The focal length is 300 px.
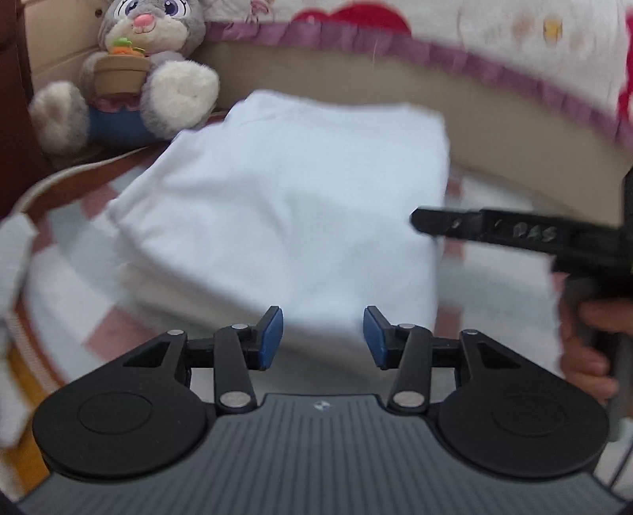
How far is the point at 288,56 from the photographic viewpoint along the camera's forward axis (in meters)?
0.446

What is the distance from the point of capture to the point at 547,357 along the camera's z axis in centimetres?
21.2

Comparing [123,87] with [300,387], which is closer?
[300,387]

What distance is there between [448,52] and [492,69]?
7.3cm

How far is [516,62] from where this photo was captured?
1.020 feet

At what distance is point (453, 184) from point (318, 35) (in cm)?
32.8

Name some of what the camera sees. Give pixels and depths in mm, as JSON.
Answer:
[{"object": "plush rabbit", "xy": [139, 75], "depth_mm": 311}]

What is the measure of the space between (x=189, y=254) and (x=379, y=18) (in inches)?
17.31

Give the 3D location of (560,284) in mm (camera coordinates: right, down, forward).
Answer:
(307, 47, 288)

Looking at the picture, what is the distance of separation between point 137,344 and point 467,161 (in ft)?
1.753

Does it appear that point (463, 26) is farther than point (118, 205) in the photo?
Yes

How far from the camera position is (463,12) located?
296 mm

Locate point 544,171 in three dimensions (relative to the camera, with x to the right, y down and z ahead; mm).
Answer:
(398, -137, 407)

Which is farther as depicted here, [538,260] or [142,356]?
[538,260]

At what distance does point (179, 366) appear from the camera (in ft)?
0.241

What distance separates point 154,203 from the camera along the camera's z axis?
172 millimetres

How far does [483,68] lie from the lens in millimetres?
341

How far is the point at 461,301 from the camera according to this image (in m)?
0.253
